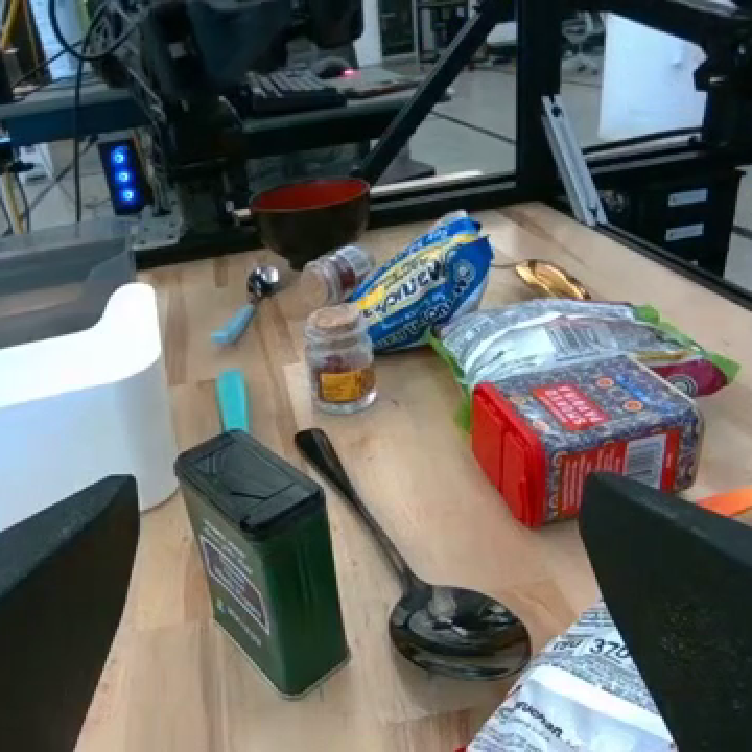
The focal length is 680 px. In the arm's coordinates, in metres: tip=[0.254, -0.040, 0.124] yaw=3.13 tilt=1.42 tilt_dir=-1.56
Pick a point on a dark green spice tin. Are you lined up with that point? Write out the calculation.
Dark green spice tin: at (264, 562)
Where the gripper would land if it went straight down: below the image
Gap right in the image ~ -0.034 m
Gap up in the image ~ 0.078 m
Image right, in the arm's axes = (cos(yaw), sin(yaw)) = (cos(3.13), sin(3.13)) = (-1.000, 0.012)
Image up, in the arm's axes = (-sin(yaw), cos(yaw)) = (-0.012, -1.000)
Move = gap right * image right + gap up * image up = -0.034 * (-1.000, 0.012) + 0.078 * (-0.012, -1.000) = (0.033, -0.078) m
New position = tip + move = (0.254, -0.040) + (0.033, -0.078) = (0.287, -0.118) m
Distance to move = sqrt(0.033**2 + (-0.078)**2) = 0.085 m
Lined up (within 0.02 m)? 0.085 >= 0.02, so no
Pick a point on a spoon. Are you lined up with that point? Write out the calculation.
Spoon: at (431, 615)
Where the gripper would land if it went straight down: below the image
Gap right in the image ~ 0.022 m
Gap up in the image ~ 0.098 m
Image right, in the arm's axes = (cos(yaw), sin(yaw)) = (cos(3.13), sin(3.13)) = (-1.000, 0.012)
Image up, in the arm's axes = (-sin(yaw), cos(yaw)) = (-0.012, -1.000)
Move = gap right * image right + gap up * image up = 0.022 * (-1.000, 0.012) + 0.098 * (-0.012, -1.000) = (-0.023, -0.098) m
New position = tip + move = (0.254, -0.040) + (-0.023, -0.098) = (0.231, -0.138) m
Distance to move = sqrt((-0.023)**2 + (-0.098)**2) = 0.101 m
Lined up (within 0.02 m)? 0.101 >= 0.02, so no
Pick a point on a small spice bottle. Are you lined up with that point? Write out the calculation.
Small spice bottle: at (341, 360)
Where the gripper would land if it went straight down: below the image
Gap right in the image ~ -0.002 m
Gap up in the image ~ 0.271 m
Image right, in the arm's axes = (cos(yaw), sin(yaw)) = (cos(3.13), sin(3.13)) = (-1.000, 0.012)
Image up, in the arm's axes = (-sin(yaw), cos(yaw)) = (-0.012, -1.000)
Move = gap right * image right + gap up * image up = -0.002 * (-1.000, 0.012) + 0.271 * (-0.012, -1.000) = (-0.001, -0.271) m
New position = tip + move = (0.254, -0.040) + (-0.001, -0.271) = (0.253, -0.311) m
Distance to move = sqrt((-0.001)**2 + (-0.271)**2) = 0.271 m
Lined up (within 0.02 m)? 0.271 >= 0.02, so no
